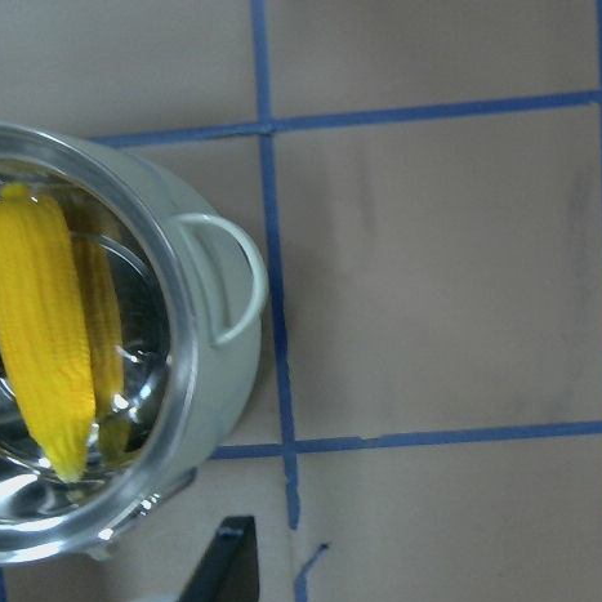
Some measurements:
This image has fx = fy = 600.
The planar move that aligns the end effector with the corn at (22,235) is 9 inches to the left and 3 inches up.
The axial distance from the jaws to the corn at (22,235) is 8 inches.
